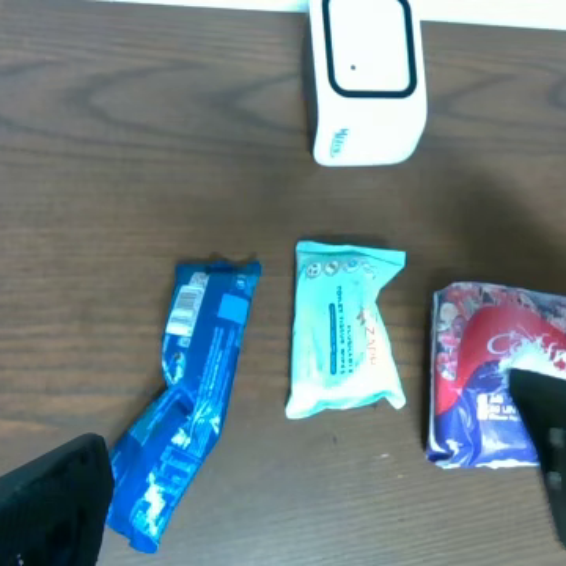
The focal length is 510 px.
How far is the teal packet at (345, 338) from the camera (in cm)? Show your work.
Actual size: about 11.8 cm
Endpoints: (345, 246), (345, 407)
Size in the image = 407 - 246 = 161 px
Depth = focal length * actual size / size in the image = 510 * 11.8 / 161 = 37.4 cm
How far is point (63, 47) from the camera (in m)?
0.41
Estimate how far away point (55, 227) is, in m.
0.36
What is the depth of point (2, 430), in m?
0.32
